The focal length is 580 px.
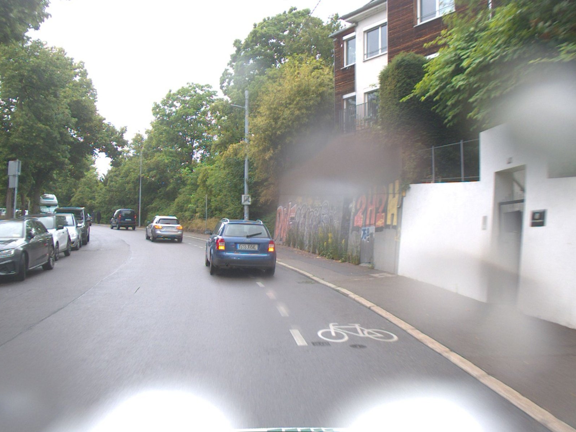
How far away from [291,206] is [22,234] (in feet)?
52.2

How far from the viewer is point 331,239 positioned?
68.8 feet

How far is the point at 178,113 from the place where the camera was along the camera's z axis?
5737 cm

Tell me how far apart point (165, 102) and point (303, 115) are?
111 ft

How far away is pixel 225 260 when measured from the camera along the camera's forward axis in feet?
46.7

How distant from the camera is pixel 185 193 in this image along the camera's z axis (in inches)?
2118

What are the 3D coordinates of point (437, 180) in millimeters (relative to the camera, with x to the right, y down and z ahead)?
(3852, -878, 14990)

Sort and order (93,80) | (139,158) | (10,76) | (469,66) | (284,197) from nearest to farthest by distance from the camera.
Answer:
1. (469,66)
2. (10,76)
3. (284,197)
4. (93,80)
5. (139,158)

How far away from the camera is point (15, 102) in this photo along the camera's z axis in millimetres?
27913

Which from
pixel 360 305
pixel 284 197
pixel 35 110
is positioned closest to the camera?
pixel 360 305

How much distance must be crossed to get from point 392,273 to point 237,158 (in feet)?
74.7

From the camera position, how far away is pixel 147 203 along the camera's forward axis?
71.8 m

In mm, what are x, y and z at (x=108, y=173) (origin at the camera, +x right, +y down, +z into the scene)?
(-23951, -5365, 77199)

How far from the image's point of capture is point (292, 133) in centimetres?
3043

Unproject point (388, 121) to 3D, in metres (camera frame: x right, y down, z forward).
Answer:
(2.81, -2.51, 16.25)

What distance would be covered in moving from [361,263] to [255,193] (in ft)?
60.4

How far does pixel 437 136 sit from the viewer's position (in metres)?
15.7

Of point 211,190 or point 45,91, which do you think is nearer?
point 45,91

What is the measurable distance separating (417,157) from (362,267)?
12.9 feet

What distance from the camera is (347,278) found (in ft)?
47.6

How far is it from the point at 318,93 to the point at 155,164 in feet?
115

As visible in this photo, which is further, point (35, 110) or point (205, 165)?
point (205, 165)

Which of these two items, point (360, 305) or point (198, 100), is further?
point (198, 100)
